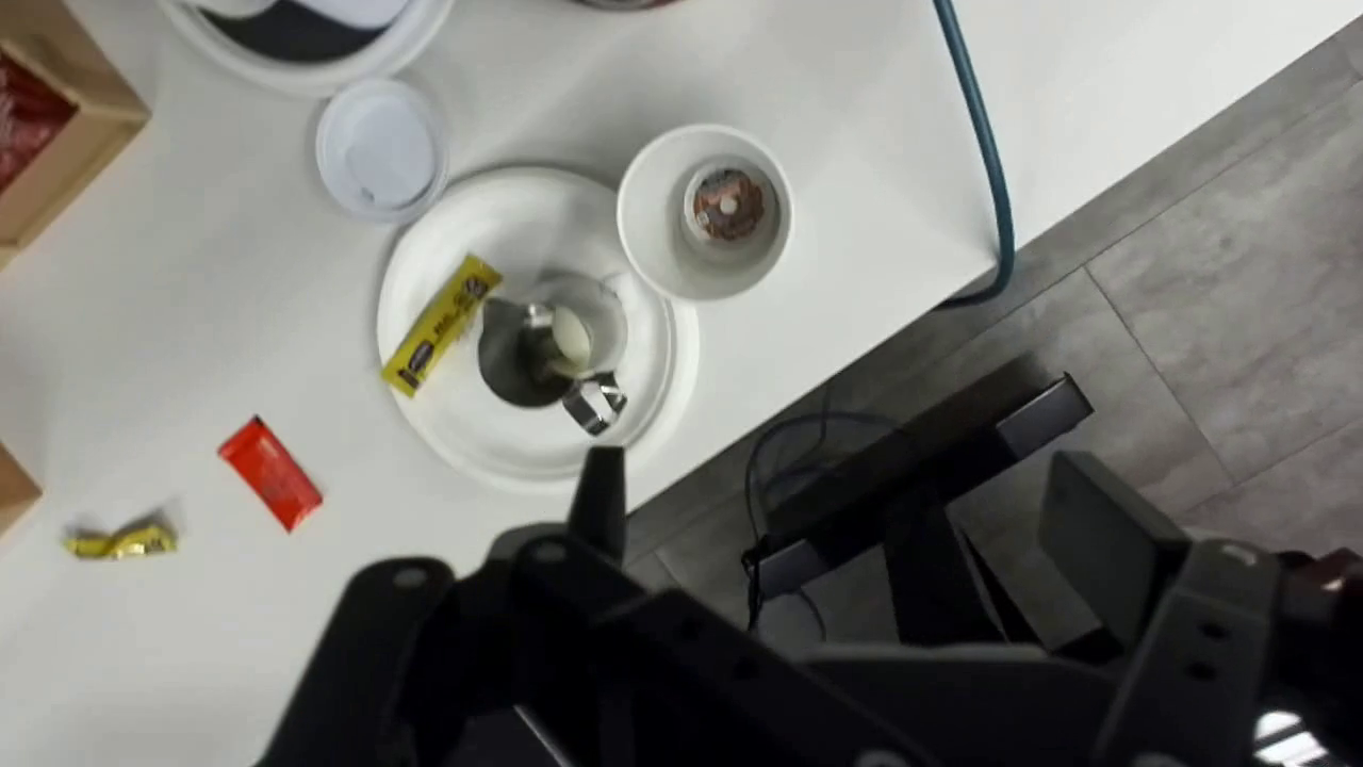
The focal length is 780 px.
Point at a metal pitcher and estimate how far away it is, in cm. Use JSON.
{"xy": [521, 362], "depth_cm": 46.1}
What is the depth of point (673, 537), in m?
1.47
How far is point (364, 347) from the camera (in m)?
0.57
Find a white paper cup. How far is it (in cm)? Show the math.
Pixel: (699, 271)
Edge pixels: (676, 129), (732, 296)
Apparent size = sqrt((732 - 676)^2 + (296 - 129)^2) = 176 px
Actual size: about 8.8 cm
Distance from the camera = focal length * actual size / apparent size = 780 * 8.8 / 176 = 39.0 cm
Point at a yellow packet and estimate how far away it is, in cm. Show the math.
Pixel: (442, 326)
Edge pixels: (391, 386), (487, 264)
Apparent size = sqrt((487 - 391)^2 + (386 - 264)^2) = 155 px
Actual size: about 11.0 cm
Distance from the camera = focal length * actual size / apparent size = 780 * 11.0 / 155 = 55.4 cm
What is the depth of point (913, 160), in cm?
48.6
